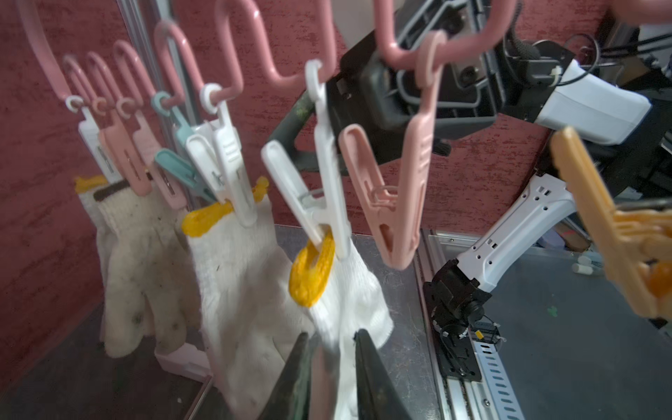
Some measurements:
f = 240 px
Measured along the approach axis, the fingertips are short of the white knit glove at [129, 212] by 117 mm.
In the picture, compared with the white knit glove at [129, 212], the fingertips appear lower.
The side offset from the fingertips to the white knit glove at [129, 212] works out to 175 mm to the left.
